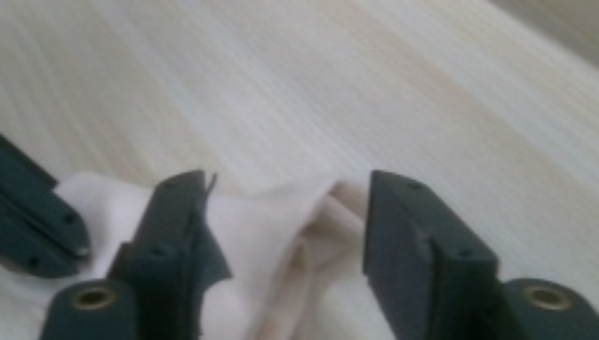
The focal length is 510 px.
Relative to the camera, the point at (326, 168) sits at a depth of 172mm.
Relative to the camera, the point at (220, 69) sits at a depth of 193mm.
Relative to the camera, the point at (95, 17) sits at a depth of 210mm.
